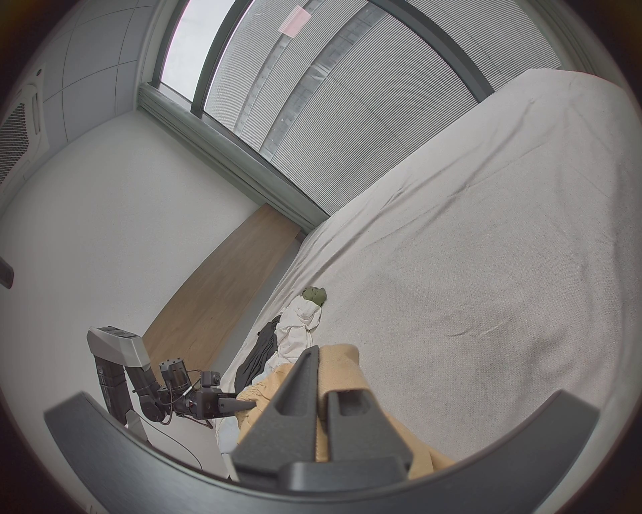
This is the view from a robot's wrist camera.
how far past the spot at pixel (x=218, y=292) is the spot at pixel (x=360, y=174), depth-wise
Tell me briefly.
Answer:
About 22.6 centimetres further away.
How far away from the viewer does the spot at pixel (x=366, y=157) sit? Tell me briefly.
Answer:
About 106.3 centimetres.
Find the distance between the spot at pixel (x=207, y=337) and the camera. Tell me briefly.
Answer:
79.0 centimetres from the camera.
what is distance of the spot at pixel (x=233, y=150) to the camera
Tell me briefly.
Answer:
Close to 112.1 centimetres.
